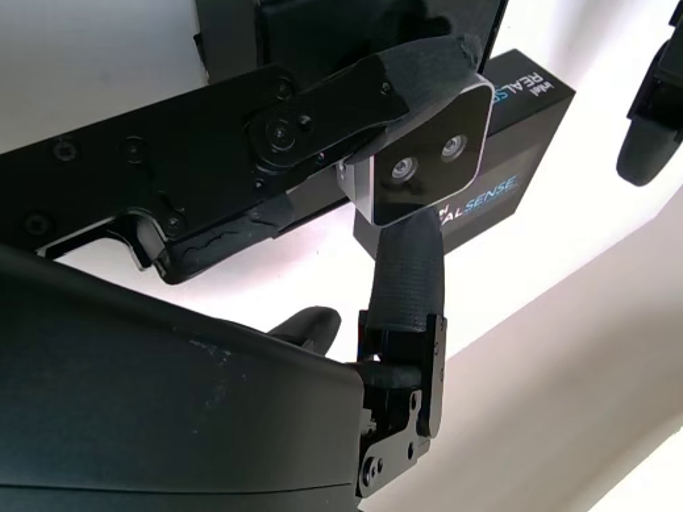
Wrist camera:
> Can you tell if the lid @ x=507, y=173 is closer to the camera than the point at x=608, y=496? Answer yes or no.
Yes
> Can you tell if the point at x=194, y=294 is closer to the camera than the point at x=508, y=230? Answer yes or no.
Yes
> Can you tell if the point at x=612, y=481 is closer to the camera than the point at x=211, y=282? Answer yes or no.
No
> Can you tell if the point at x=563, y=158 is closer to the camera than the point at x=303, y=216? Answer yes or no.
No
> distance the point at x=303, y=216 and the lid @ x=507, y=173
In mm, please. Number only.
129
